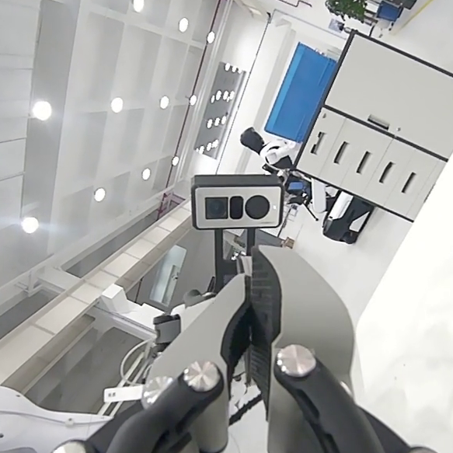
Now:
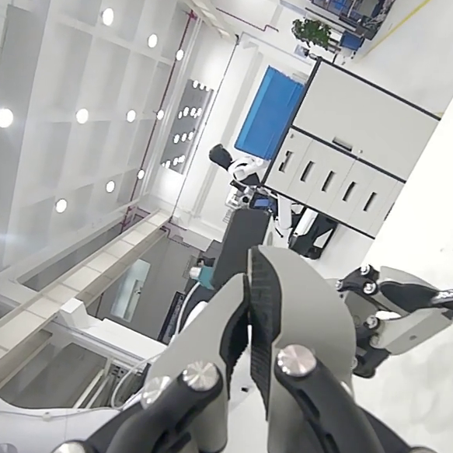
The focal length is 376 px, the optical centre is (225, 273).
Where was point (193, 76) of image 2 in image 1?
[224, 58]
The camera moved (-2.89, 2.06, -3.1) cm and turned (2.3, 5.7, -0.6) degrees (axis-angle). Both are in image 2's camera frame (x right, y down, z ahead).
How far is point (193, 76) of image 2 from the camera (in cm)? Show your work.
Match in image 1: (224, 58)
Lens distortion: small
Without the rotation = (224, 58) rotated by (-2.3, -5.7, 0.6) degrees = (189, 76)
Parallax in x = 189 - 193 = -4 px, too small to triangulate
Depth by eye: about 710.5 cm
